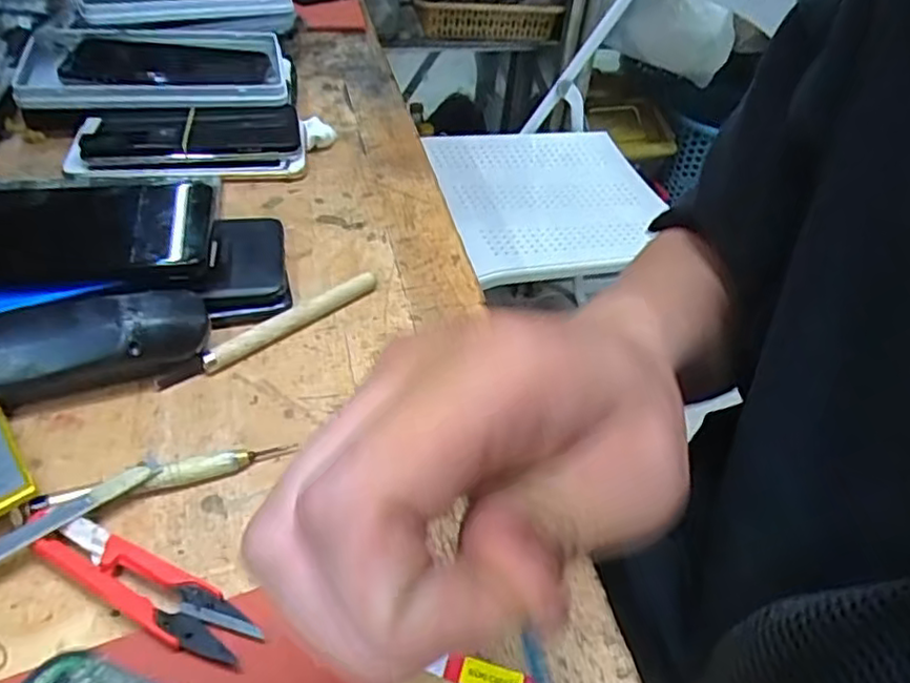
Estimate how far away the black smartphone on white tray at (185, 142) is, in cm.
47.9
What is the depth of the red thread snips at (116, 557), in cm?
25.5
